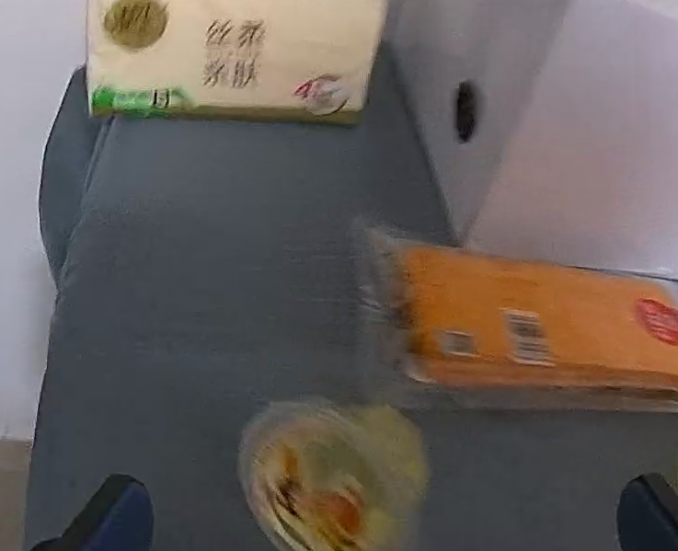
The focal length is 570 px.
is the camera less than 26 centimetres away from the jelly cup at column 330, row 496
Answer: Yes.
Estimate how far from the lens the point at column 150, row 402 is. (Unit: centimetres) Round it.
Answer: Looks like 15 centimetres.
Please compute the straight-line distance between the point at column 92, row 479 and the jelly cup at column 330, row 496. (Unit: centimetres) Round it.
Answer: They're about 7 centimetres apart.
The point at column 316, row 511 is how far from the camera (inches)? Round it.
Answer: It's roughly 5 inches from the lens.
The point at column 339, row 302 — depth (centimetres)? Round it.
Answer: Roughly 19 centimetres from the viewpoint.
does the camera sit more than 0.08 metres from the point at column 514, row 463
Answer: Yes.
